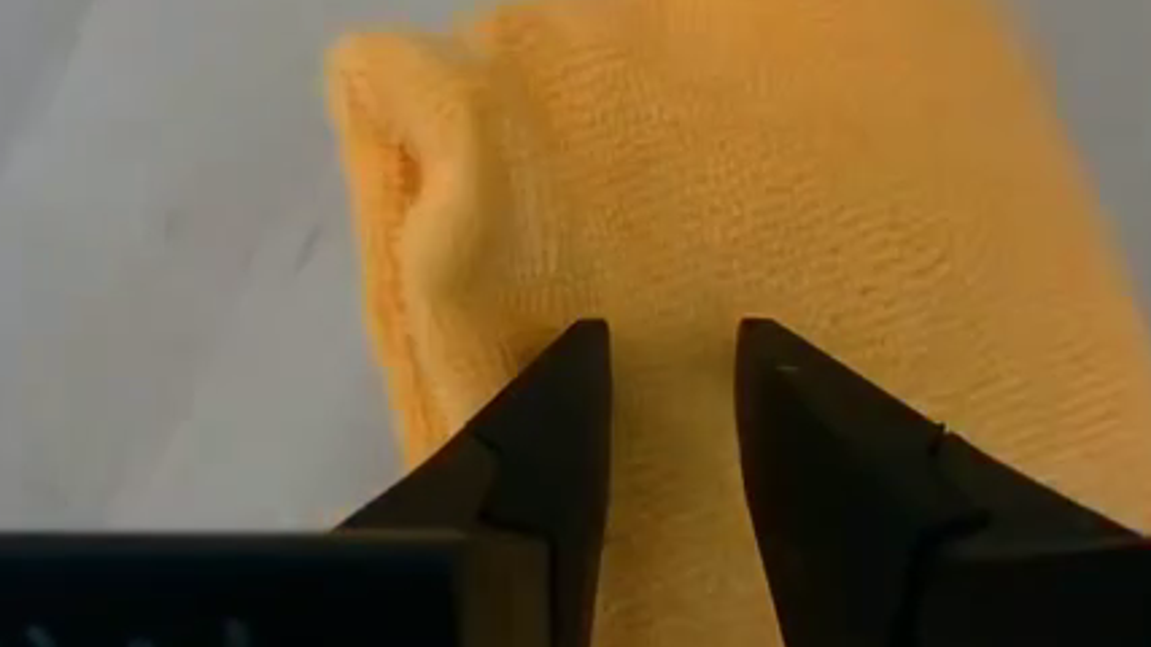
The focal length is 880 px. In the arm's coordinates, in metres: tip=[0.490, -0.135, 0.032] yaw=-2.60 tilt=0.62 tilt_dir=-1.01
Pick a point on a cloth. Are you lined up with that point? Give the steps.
Cloth: pixel (734, 136)
Spot straight below the gripper: (663, 387)
Offset right in the picture ≈ 0.011 m
Offset up in the picture ≈ 0.037 m
Picture right, in the arm's axes = (cos(yaw), sin(yaw)) = (cos(-2.60), sin(-2.60)) = (-0.857, -0.516)
Picture up, in the arm's axes = (-sin(yaw), cos(yaw)) = (0.516, -0.857)
Move = offset right × picture right + offset up × picture up = 0.011 × (-0.857, -0.516) + 0.037 × (0.516, -0.857) = (0.010, -0.037) m
Target = tip + move = (0.490, -0.135) + (0.010, -0.037) = (0.500, -0.172) m
Distance to move = √(0.010² + (-0.037)²) = 0.038 m
Lined up (within 0.02 m)? 0.038 ≥ 0.02, so no
